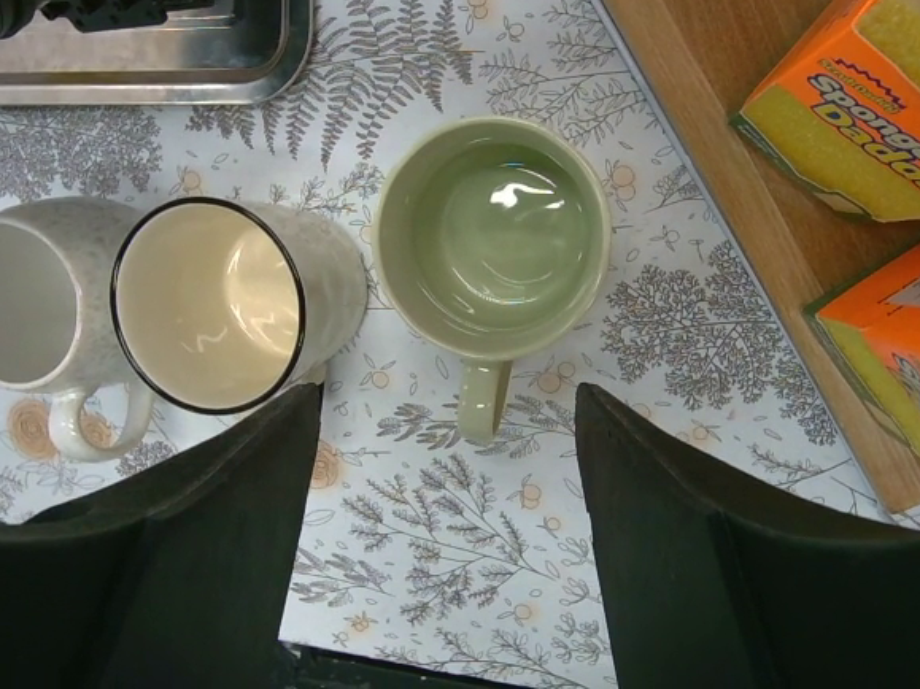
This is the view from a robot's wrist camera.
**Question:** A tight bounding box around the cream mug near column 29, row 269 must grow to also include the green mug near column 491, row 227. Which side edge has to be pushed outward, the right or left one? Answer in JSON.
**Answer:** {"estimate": "right"}

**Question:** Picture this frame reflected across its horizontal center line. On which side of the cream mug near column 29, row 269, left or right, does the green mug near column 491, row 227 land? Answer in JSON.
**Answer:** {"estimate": "right"}

